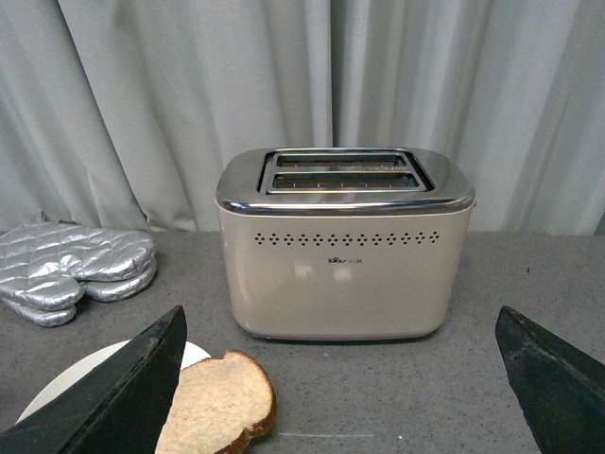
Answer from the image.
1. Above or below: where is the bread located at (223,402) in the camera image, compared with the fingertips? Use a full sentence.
In the camera image, the bread located at (223,402) is below the fingertips.
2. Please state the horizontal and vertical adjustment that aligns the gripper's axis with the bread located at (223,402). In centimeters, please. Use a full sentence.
To line the gripper up with the bread located at (223,402) in its own frame, it should move 7.9 centimeters left and 22.8 centimeters down.
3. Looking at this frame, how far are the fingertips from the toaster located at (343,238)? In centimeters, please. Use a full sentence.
The gap from the gripper tips to the toaster located at (343,238) is around 24.2 centimeters.
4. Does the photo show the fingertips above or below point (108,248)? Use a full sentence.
The fingertips appear below point (108,248) in the photo.
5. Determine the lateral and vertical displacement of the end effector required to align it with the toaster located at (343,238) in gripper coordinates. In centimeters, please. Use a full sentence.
The sideways and vertical offset from the gripper's axis to the toaster located at (343,238) is 2.8 centimeters right and 10.6 centimeters down.
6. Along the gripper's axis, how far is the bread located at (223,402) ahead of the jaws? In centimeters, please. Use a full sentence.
The axial distance from the jaws to the bread located at (223,402) is 13.5 centimeters.
